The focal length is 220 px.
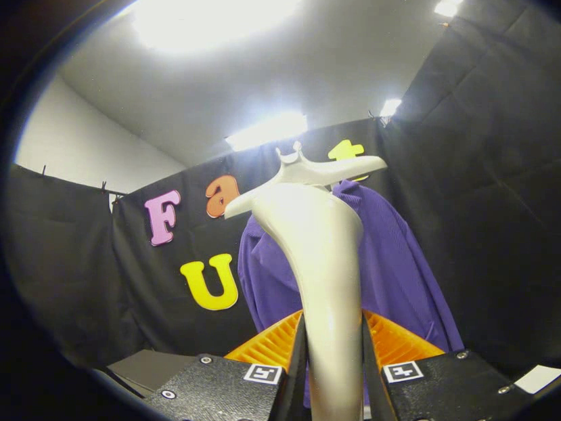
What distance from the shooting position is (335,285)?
4.32 inches

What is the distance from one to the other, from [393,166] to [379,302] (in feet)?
3.380

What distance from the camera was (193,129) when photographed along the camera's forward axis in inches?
100.79

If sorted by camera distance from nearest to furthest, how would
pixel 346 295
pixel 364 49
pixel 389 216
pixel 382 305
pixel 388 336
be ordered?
pixel 388 336, pixel 346 295, pixel 382 305, pixel 389 216, pixel 364 49

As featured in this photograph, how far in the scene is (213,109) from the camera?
2322 mm

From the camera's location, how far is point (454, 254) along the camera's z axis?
694 millimetres

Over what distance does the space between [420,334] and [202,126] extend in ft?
9.914

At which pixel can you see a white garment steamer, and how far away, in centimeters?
[325,266], 11.5 centimeters

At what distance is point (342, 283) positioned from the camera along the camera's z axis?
0.110 m

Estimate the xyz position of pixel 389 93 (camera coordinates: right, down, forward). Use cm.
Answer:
(147.9, -202.4, 254.4)

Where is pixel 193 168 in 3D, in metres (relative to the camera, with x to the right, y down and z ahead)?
(-0.530, -0.279, 1.245)

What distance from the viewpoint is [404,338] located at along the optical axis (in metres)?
0.077

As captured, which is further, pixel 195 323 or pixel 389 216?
pixel 195 323

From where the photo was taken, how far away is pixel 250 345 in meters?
0.090

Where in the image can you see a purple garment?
(396, 266)

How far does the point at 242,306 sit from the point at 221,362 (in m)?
0.995

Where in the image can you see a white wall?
(74,151)

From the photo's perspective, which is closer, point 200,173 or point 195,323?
point 195,323

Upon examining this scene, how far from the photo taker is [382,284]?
335 mm

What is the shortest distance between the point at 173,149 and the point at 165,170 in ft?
1.325
